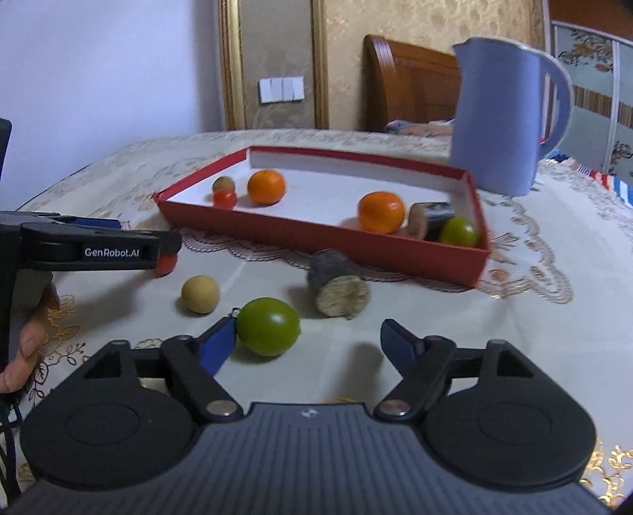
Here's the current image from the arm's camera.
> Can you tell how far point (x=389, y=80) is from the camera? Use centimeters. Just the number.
106.8
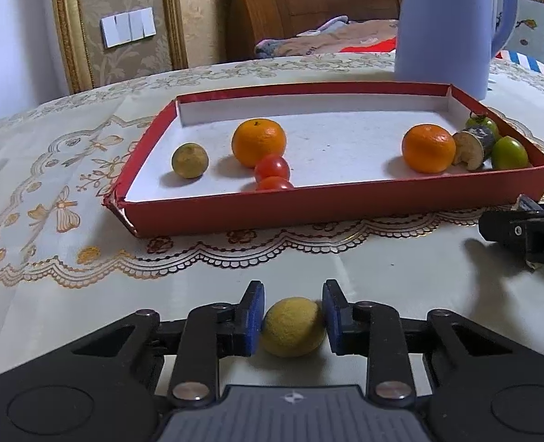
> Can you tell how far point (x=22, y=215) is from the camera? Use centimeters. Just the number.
25.0
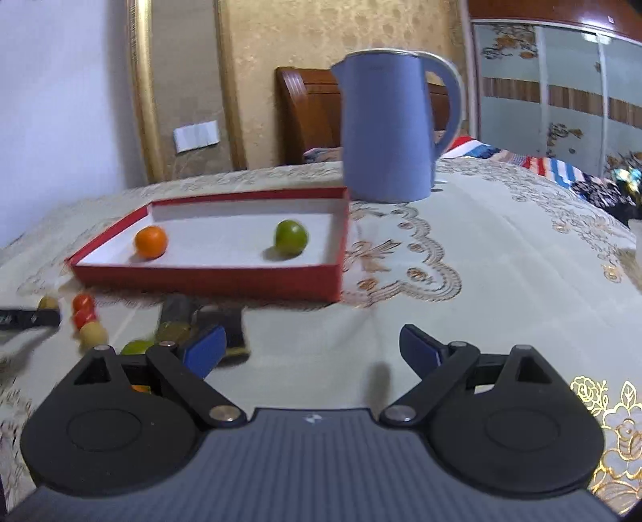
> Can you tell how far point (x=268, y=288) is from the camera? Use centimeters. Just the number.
22.9
